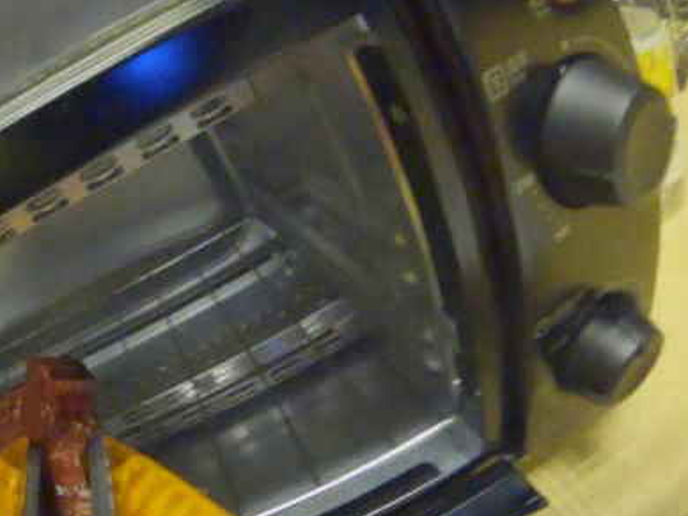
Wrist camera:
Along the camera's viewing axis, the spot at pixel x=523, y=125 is 11.4 centimetres out.
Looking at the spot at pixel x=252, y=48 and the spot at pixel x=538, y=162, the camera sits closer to the spot at pixel x=252, y=48.
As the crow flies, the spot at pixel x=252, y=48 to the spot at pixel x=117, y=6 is 39.6 centimetres.
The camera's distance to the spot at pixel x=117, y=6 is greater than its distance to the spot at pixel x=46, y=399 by 27.7 centimetres.
